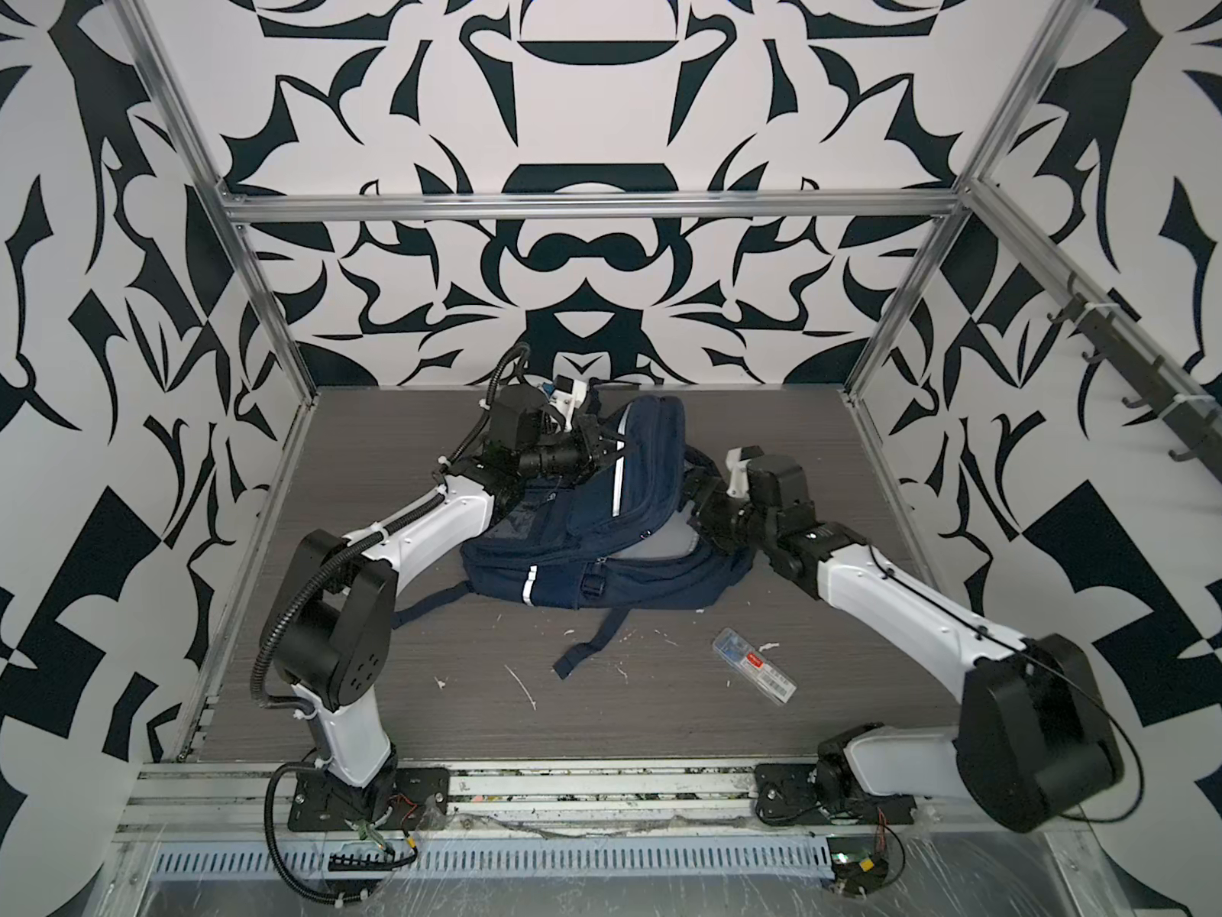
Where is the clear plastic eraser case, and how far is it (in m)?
(728, 643), 0.879 m
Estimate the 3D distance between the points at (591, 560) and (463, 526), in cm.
26.7
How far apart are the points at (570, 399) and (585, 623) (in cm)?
35.7
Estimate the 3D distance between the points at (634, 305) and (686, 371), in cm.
21.3
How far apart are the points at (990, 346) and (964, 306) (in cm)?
10.1
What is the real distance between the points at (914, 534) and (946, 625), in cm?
66.7
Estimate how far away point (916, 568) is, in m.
0.986
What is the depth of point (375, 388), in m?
1.279
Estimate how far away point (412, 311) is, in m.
1.148
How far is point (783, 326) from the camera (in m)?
1.207
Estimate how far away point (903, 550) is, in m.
1.010
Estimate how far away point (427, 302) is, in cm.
113.1
